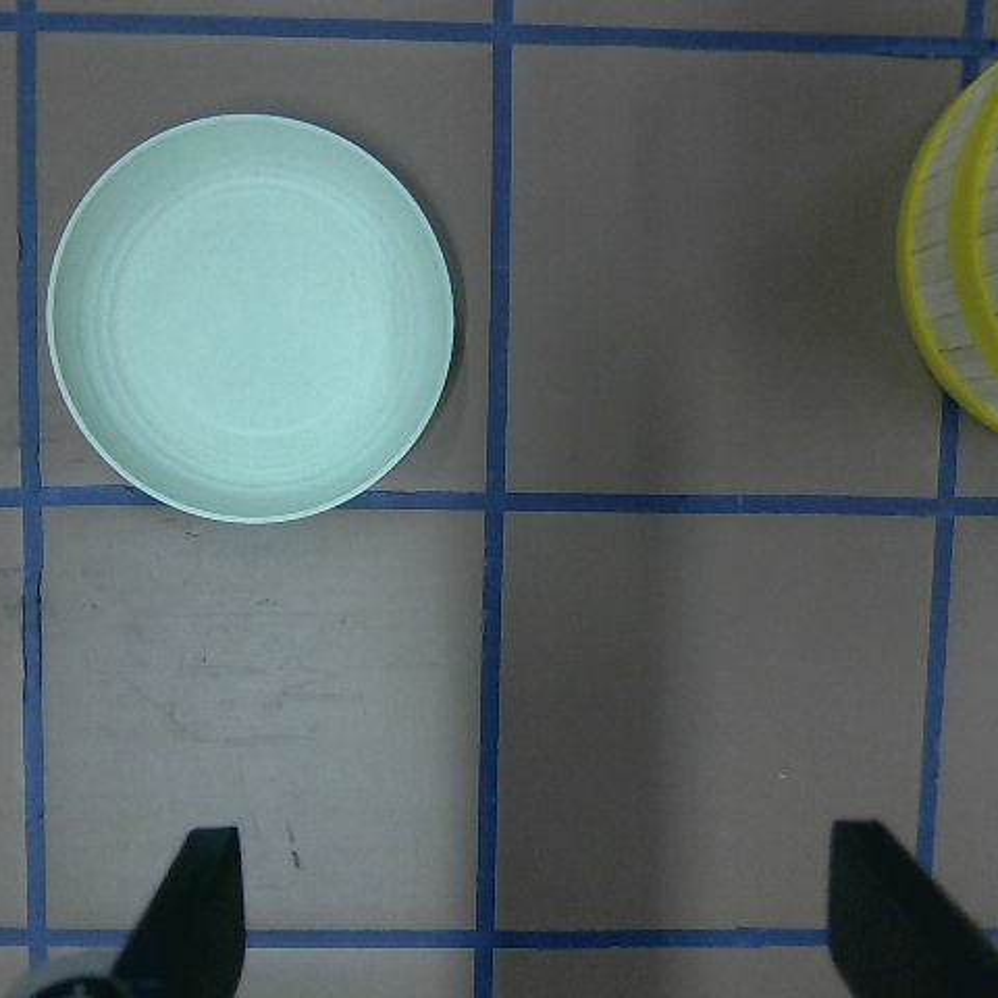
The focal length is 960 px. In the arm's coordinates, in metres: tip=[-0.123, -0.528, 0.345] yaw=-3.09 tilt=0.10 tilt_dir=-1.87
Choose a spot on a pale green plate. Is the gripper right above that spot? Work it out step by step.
Pale green plate: pixel (252, 300)
Going straight down, the gripper lands at: (462, 596)
Offset right in the image ≈ -0.105 m
Offset up in the image ≈ 0.157 m
Image right, in the arm's axes = (cos(yaw), sin(yaw)) = (cos(-3.09), sin(-3.09)) = (-0.999, -0.052)
Image up, in the arm's axes = (-sin(yaw), cos(yaw)) = (0.052, -0.999)
Move = offset right × image right + offset up × image up = -0.105 × (-0.999, -0.052) + 0.157 × (0.052, -0.999) = (0.113, -0.151) m
Goal = tip + move = (-0.123, -0.528) + (0.113, -0.151) = (-0.010, -0.679) m
Distance to move = √(0.113² + (-0.151)²) = 0.189 m
Lined up (within 0.02 m)? 0.189 ≥ 0.02, so no
